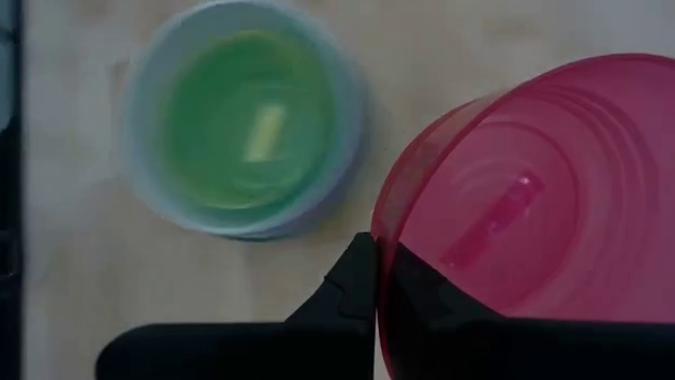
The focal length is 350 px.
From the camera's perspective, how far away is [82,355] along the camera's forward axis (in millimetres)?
324

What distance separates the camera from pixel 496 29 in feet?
0.996

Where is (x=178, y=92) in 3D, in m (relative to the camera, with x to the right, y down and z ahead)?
(-0.116, -0.071, 0.255)

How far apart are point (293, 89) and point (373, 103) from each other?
0.258ft

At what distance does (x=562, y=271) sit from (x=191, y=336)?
0.157 m

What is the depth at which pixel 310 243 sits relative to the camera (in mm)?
301

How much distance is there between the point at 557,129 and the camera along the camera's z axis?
0.443ft

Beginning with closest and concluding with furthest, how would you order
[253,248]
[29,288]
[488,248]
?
[488,248] → [253,248] → [29,288]

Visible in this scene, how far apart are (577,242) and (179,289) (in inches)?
12.06

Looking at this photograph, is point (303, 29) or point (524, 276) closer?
point (524, 276)

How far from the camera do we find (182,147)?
0.263m

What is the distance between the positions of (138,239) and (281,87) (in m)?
0.206

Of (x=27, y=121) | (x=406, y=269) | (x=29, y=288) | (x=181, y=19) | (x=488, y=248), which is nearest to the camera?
(x=406, y=269)

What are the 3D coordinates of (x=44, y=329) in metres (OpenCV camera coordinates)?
(-0.285, 0.135, 0.339)

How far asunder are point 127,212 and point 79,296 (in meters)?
0.092

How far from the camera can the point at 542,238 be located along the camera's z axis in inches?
5.66

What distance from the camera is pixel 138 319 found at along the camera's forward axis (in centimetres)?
32.0

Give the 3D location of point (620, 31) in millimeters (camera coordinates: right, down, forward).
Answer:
(230, -129, 282)

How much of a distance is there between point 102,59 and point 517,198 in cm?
44.9

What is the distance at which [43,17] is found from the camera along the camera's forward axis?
428 mm

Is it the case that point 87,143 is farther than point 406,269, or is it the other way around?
point 87,143

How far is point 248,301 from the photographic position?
0.990 feet

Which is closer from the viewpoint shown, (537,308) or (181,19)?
(537,308)
